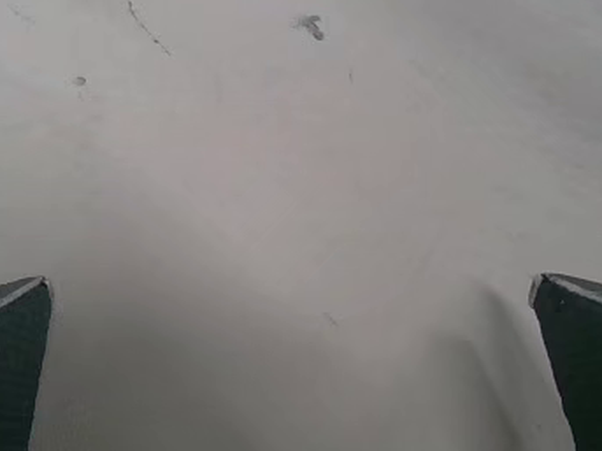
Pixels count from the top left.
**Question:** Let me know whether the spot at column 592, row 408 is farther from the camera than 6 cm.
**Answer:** yes

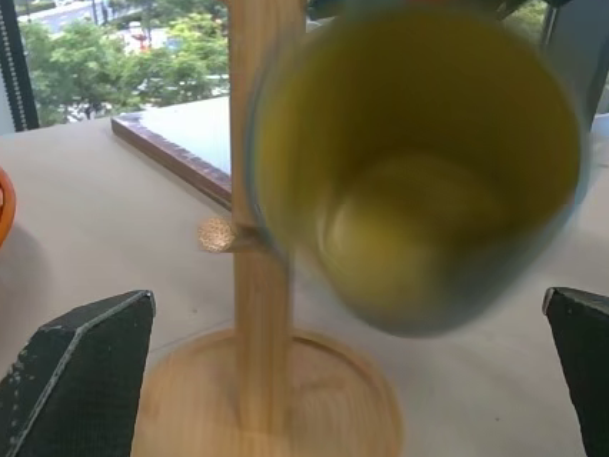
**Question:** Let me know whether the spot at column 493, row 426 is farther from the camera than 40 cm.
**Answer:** no

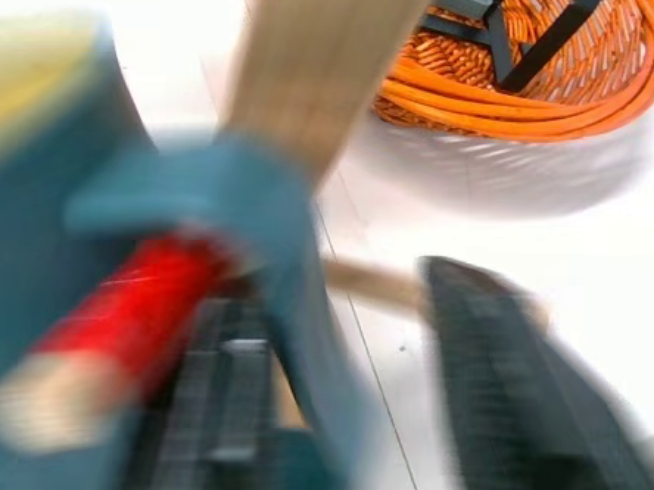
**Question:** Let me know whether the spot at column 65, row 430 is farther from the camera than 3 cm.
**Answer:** yes

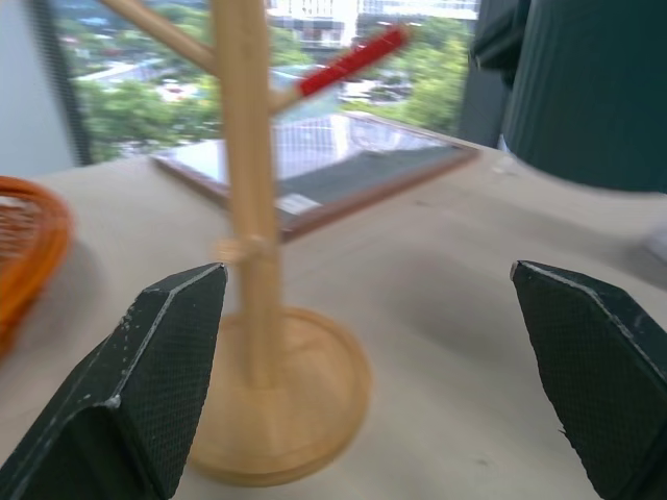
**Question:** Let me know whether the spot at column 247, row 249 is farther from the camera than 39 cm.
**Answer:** no

